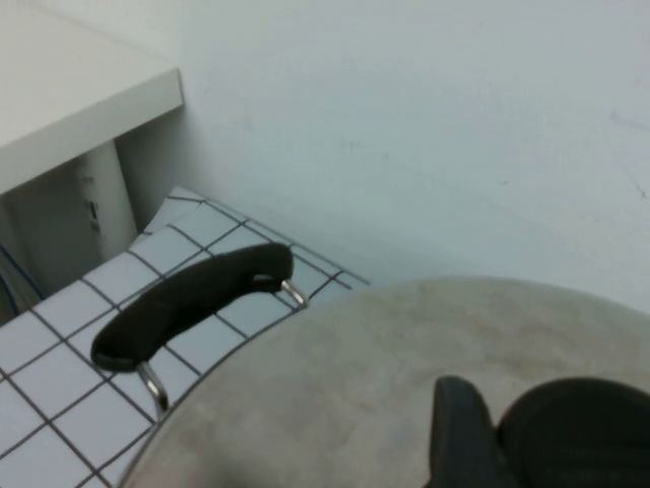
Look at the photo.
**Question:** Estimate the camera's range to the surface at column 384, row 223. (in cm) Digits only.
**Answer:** 43.2

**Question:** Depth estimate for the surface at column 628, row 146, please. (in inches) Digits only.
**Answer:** 12.1

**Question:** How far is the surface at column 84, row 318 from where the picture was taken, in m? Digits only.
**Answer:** 0.389

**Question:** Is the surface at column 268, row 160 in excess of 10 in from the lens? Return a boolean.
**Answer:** True

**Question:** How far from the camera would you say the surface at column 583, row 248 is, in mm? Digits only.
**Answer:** 353

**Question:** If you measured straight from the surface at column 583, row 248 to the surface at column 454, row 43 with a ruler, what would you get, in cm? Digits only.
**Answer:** 13.6

